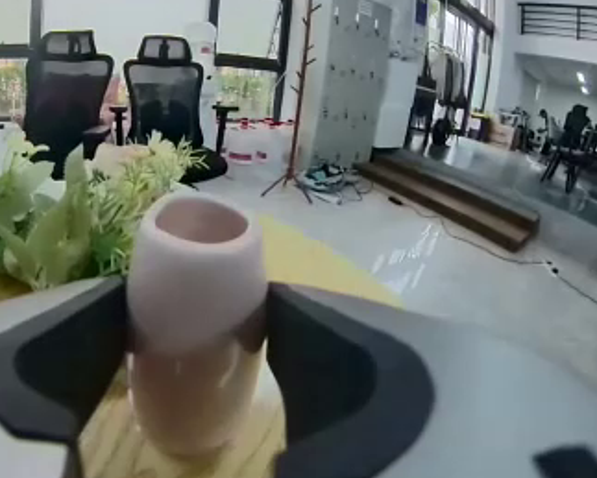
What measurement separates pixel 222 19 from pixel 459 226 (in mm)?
2826

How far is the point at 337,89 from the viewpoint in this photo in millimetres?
2430

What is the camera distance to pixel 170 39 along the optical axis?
1.250m

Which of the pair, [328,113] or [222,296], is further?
[328,113]

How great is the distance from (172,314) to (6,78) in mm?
2958

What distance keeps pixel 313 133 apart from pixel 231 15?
57.43 inches

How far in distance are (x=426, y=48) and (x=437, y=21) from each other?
80.0 cm

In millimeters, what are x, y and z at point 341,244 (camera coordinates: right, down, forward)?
(257, 36, 1809)

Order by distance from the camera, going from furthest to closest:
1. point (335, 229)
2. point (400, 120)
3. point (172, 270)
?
point (400, 120)
point (335, 229)
point (172, 270)

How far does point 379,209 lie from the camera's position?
7.670ft

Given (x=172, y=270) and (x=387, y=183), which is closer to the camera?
(x=172, y=270)

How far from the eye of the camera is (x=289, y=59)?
2598 mm

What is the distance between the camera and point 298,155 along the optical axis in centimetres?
271.5

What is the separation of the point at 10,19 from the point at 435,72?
17.300ft

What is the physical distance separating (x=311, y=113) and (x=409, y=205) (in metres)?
1.195

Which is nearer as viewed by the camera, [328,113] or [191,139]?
[191,139]

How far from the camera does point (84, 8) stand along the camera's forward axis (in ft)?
4.267

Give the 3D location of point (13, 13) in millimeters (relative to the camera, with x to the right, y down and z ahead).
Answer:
(-2260, -1742, 966)

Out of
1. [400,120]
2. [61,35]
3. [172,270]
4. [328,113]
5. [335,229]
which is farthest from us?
[400,120]

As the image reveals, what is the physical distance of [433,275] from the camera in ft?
5.631

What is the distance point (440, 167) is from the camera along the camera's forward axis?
9.666 feet

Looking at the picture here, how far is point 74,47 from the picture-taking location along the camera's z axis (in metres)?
0.864

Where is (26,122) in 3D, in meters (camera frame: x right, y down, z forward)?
(-1.335, -0.503, 0.871)
